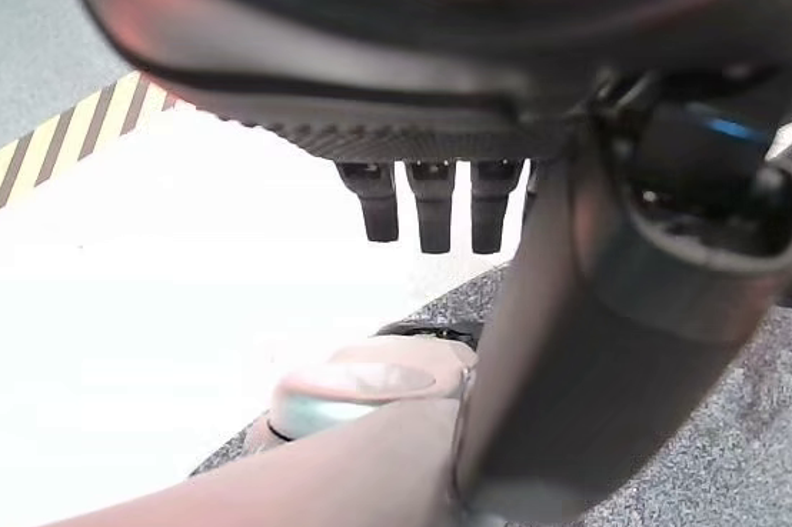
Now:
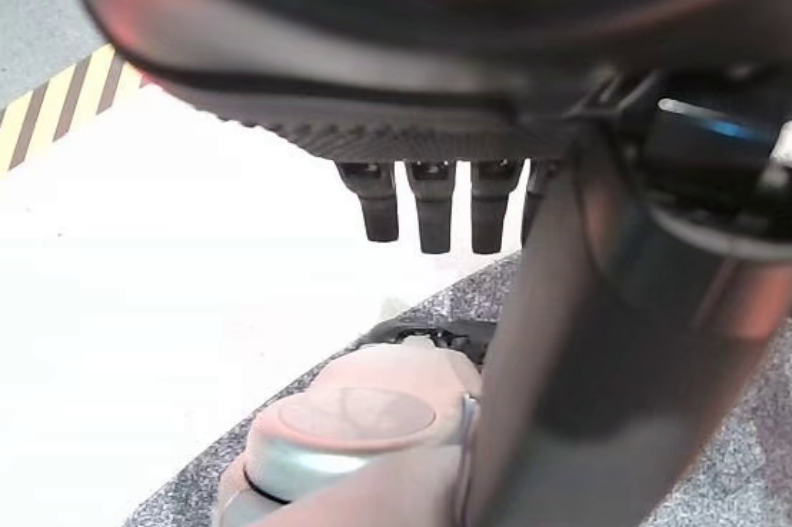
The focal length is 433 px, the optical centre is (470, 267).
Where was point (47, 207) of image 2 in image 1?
[70, 221]
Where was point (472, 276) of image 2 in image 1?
[474, 279]
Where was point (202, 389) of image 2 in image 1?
[213, 392]
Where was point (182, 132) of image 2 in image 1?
[200, 150]
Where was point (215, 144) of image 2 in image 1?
[231, 162]
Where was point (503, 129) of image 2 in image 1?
on the gripper
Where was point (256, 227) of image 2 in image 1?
[268, 237]
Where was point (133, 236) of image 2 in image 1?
[151, 247]
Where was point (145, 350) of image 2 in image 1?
[158, 355]
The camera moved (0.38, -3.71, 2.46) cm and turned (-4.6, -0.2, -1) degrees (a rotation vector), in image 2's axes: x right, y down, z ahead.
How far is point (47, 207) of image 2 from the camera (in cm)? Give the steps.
Same point in image 1: (70, 221)
Lens distortion: small
Without the rotation = (70, 221) rotated by (4.6, 0.2, 1) degrees = (69, 179)
Parallax in y = 179 - 207 = -28 px
Pixels from centre = 179 - 267 = -88 px
Depth = (focal length × move down - pixels from centre × move ahead) / parallax = (433 × (-3.71) - (-88) × 2.46) / (-28) = (-1606.43 - (-216.48)) / (-28) = -1389.95 / (-28) = 49.6 cm
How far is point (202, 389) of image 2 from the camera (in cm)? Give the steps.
Same point in image 1: (213, 392)
Lens distortion: small
Without the rotation = (213, 392) rotated by (4.6, 0.2, 1) degrees = (218, 351)
Parallax in y = 351 - 389 = -38 px
Pixels from centre = 351 - 267 = 84 px
Depth = (focal length × move down - pixels from centre × move ahead) / parallax = (433 × (-3.71) - 84 × 2.46) / (-38) = (-1606.43 - 206.64) / (-38) = -1813.07 / (-38) = 47.7 cm
